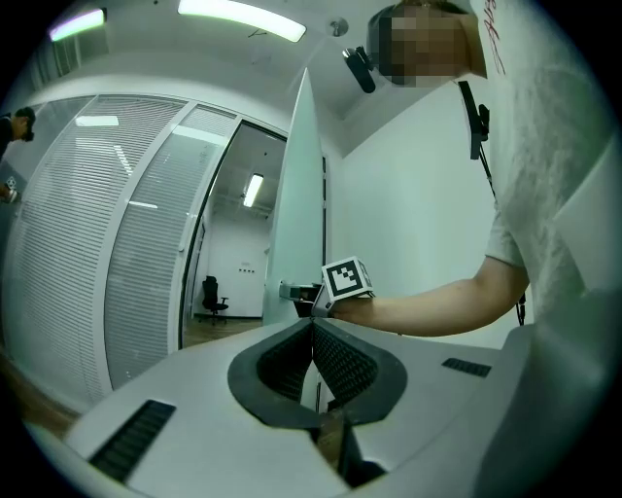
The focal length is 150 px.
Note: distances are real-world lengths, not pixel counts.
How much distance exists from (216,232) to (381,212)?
419.8 centimetres

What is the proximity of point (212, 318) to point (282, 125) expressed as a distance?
415.6cm

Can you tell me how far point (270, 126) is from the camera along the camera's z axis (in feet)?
3.38

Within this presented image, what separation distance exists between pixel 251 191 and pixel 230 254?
79.57 inches

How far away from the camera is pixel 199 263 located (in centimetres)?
331.9

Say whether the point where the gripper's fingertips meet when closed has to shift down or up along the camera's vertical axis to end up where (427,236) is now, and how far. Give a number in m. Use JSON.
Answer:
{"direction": "up", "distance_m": 0.116}

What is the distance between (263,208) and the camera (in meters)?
4.31

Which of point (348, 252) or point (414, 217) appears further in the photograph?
point (348, 252)

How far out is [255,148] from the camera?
260.3 cm

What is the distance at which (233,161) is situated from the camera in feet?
9.18

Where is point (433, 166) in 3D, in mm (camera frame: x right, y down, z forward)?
(807, -530, 721)

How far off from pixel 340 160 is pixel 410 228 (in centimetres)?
108.2

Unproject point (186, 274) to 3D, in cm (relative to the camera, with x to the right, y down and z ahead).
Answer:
(-60.4, 13.3, 58.3)

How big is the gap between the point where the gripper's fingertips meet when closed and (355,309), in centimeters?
17.4

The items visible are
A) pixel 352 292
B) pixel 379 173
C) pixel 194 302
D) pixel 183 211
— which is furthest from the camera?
pixel 194 302

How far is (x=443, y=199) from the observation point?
2.187 feet

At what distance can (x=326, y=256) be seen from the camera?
1.04 m

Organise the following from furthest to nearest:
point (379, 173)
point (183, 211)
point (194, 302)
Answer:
point (194, 302) → point (379, 173) → point (183, 211)

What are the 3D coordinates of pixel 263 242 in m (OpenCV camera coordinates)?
(-1.456, -0.152, 4.453)

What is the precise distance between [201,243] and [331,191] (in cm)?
383.0

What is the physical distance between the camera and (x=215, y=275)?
3.52 m

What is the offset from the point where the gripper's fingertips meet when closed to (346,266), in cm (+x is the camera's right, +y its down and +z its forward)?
(5.5, -1.9, 14.2)

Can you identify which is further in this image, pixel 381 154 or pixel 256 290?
pixel 256 290

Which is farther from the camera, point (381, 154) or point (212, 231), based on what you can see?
point (212, 231)

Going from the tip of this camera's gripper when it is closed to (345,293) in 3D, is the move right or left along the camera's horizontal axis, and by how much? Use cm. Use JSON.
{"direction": "right", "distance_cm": 5.0}

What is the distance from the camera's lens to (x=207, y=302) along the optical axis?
3017mm

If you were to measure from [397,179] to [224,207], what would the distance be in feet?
14.70
